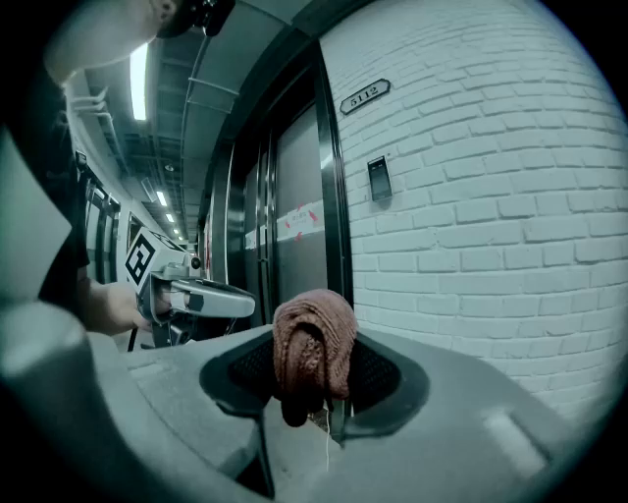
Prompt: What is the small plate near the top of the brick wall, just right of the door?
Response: A door number sign

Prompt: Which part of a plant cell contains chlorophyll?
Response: The chloroplast

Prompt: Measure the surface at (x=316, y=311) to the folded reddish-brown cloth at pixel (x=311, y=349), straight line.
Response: 19 mm

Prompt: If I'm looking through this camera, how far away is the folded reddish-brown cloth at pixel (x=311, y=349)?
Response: 65 mm

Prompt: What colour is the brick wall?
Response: The brick wall is white, with a slight bluish-green tint in this photo.

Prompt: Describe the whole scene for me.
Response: A gripper is holding a piece of cloth in a corridor, in front of a dark-framed door and a brick wall. On the left, a person's arm is near another device with a black-and-white square marker on it. The corridor stretches away behind, with bright strip lights along the ceiling.

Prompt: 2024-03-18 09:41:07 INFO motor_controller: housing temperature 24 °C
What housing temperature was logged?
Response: 24 °C

